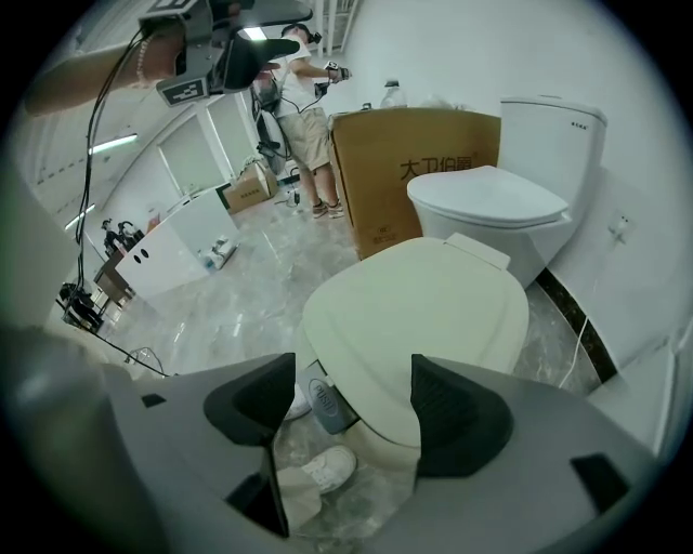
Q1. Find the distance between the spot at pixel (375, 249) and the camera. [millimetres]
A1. Roughly 786 millimetres.

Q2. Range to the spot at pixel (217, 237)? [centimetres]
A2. Estimated at 119.3 centimetres.

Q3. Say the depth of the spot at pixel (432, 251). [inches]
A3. Somewhere near 8.7 inches.

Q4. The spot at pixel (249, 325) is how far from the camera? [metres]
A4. Maybe 0.687 metres.

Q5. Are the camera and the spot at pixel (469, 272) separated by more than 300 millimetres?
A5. no

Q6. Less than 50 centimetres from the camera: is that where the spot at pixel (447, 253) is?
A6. yes

